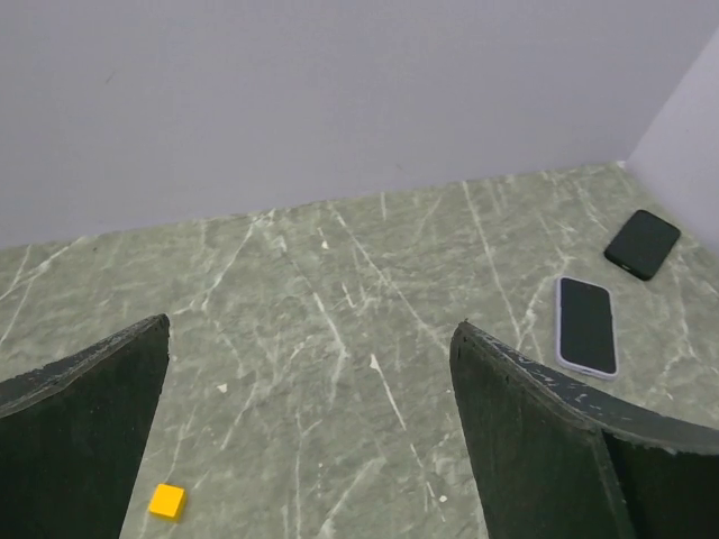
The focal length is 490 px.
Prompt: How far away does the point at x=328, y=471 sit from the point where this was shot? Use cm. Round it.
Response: 49 cm.

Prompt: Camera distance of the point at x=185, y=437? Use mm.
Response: 488 mm.

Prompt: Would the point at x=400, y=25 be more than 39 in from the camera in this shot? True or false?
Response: False.

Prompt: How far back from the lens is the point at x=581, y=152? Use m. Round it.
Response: 0.89 m.

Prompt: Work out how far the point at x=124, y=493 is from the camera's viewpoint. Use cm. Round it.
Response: 11 cm.

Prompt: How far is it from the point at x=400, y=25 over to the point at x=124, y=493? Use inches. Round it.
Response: 23 in.

